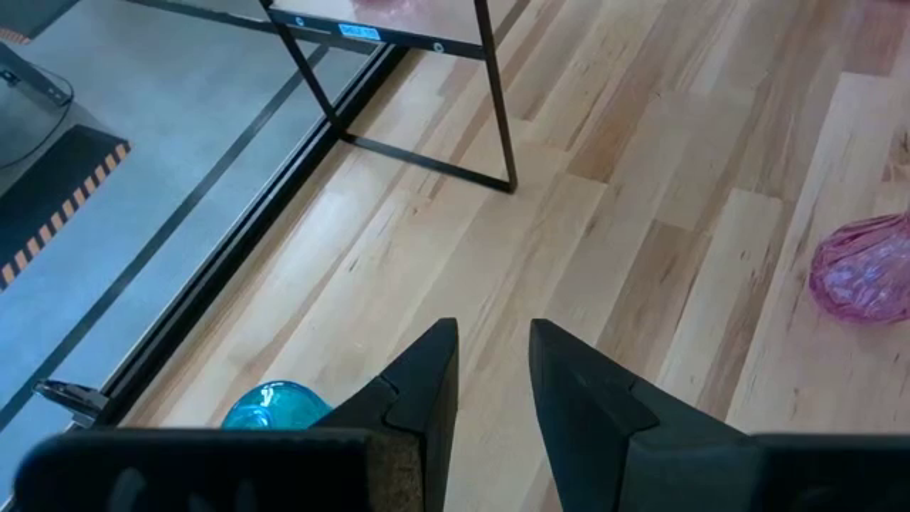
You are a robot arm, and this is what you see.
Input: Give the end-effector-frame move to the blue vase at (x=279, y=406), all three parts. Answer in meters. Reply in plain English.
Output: Move 0.113 m left, 0.113 m down and 0.122 m forward.
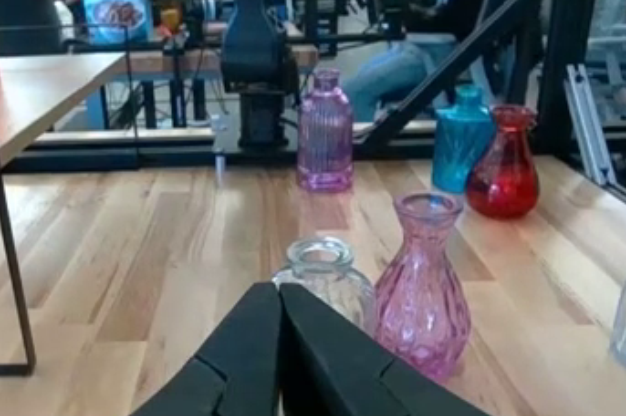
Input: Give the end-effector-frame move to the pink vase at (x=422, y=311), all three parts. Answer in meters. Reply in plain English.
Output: Move 0.100 m right, 0.117 m down and 0.203 m forward.
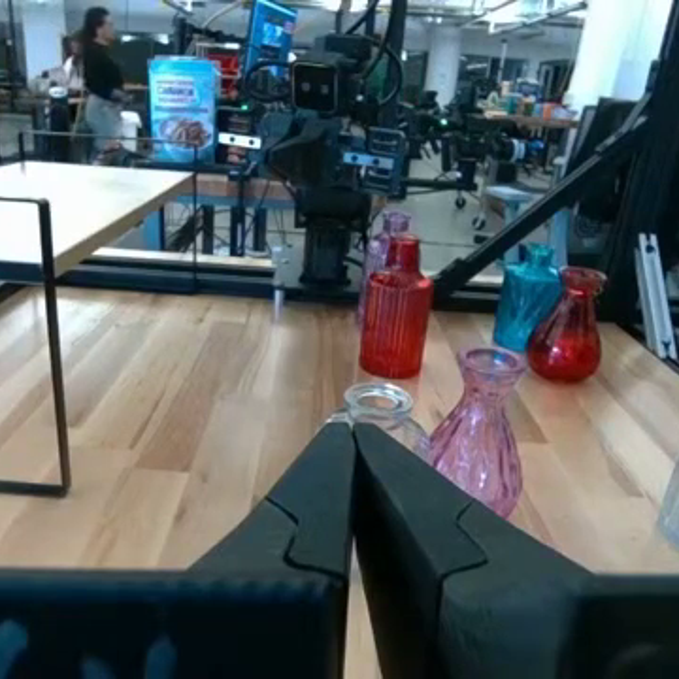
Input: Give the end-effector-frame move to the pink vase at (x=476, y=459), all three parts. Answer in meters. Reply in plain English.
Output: Move 0.087 m right, 0.123 m down and 0.205 m forward.
